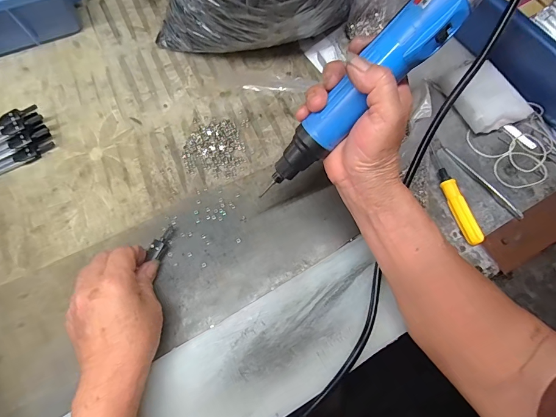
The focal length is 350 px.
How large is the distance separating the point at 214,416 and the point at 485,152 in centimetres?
37.2

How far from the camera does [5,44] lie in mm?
440

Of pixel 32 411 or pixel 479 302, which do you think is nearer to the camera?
pixel 479 302

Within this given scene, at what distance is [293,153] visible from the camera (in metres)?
0.282

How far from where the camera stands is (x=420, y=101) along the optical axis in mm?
364

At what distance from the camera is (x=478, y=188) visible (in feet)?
1.182

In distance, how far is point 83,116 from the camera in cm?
40.4

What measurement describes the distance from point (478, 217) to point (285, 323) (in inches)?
8.78

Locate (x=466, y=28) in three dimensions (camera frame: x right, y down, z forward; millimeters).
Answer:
(223, -213, 401)

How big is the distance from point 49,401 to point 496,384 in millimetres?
361

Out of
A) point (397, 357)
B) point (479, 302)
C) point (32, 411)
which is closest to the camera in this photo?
point (479, 302)

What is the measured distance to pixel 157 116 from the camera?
1.321 feet

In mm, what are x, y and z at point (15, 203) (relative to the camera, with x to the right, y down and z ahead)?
(-274, -5, 369)

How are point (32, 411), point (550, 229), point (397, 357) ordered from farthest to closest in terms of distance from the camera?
point (397, 357), point (550, 229), point (32, 411)

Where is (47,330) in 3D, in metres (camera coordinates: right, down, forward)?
(-0.212, 0.113, 0.326)

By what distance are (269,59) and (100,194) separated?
25.1 centimetres

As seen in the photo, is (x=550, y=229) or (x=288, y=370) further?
(x=550, y=229)

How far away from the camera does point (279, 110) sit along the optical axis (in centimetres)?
40.2

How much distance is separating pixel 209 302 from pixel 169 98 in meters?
0.242

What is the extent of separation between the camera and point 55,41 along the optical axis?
43.6cm

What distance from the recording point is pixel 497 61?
0.391 m

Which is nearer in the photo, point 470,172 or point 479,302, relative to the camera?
point 479,302

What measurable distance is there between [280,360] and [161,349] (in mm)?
107
